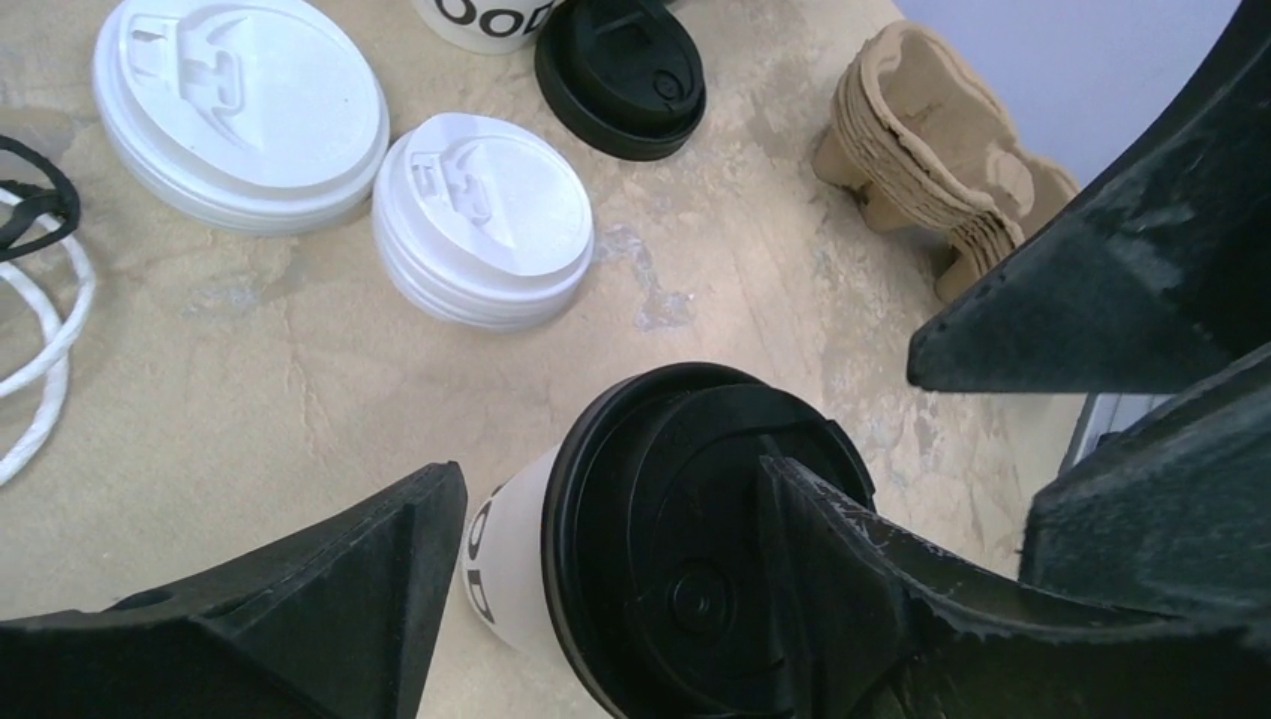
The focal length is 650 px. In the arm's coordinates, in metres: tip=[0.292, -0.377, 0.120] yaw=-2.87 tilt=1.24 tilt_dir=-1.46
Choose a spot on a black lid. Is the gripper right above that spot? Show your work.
Black lid: at (615, 56)
Spot straight below the gripper: (611, 474)
Gap right in the image ≈ 0.028 m
Gap up in the image ≈ 0.215 m
Image right, in the arm's axes = (cos(yaw), sin(yaw)) = (cos(-2.87), sin(-2.87)) = (-0.963, -0.268)
Image up, in the arm's axes = (-sin(yaw), cos(yaw)) = (0.268, -0.963)
Move = gap right × image right + gap up × image up = 0.028 × (-0.963, -0.268) + 0.215 × (0.268, -0.963) = (0.031, -0.215) m
New position = tip + move = (0.292, -0.377) + (0.031, -0.215) = (0.323, -0.592) m
Distance to move = √(0.031² + (-0.215)²) = 0.217 m
Lined up (within 0.02 m)? 0.217 ≥ 0.02, so no
